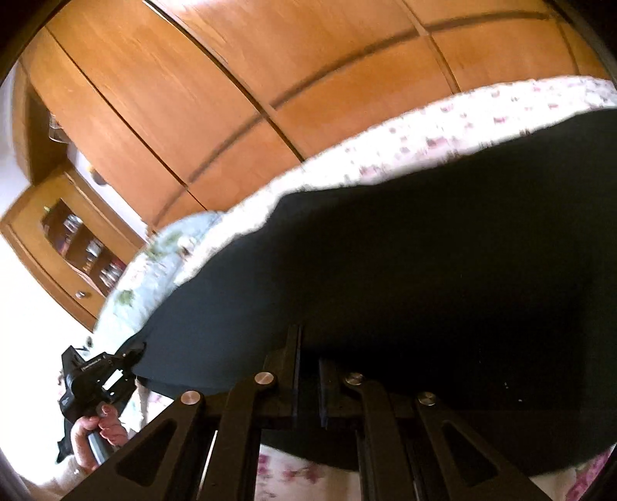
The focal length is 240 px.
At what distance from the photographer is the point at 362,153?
12.16 inches

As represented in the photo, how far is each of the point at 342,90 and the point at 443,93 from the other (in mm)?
198

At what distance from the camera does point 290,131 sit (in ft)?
1.50

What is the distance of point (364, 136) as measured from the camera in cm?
35.9

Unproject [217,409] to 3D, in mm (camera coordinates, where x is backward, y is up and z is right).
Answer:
(-63, -46, -29)

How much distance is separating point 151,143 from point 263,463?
31.60 inches

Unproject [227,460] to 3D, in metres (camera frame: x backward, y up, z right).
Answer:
(-0.038, -0.044, -0.018)

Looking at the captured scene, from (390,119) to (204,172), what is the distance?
0.51 m

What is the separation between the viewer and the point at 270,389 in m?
0.07

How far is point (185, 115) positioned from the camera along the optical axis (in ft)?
1.51

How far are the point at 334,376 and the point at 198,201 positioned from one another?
75.6cm

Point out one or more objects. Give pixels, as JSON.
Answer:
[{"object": "small wooden shelf cabinet", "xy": [69, 246]}, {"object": "pants", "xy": [405, 289]}]

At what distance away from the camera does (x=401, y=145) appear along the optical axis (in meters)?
0.25

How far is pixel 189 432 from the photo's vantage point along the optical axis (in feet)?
0.16

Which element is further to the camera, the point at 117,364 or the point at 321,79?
the point at 321,79

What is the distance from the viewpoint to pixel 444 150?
0.19m

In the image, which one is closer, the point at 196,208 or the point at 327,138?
the point at 327,138
